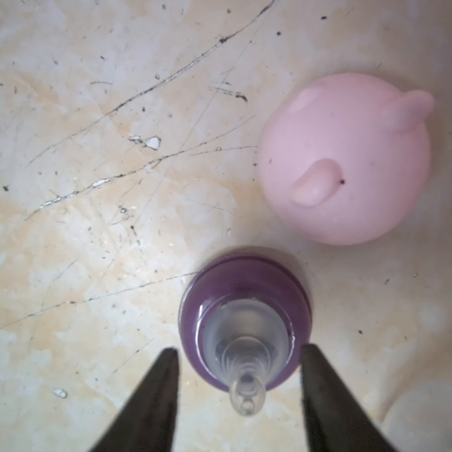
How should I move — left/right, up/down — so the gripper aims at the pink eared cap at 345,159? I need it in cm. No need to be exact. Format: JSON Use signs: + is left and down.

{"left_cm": -3, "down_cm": -6}

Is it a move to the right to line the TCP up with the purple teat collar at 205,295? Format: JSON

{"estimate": false}

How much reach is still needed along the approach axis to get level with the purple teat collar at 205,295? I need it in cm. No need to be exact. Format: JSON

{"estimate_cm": 4}

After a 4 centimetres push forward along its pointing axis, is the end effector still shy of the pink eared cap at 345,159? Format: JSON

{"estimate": false}

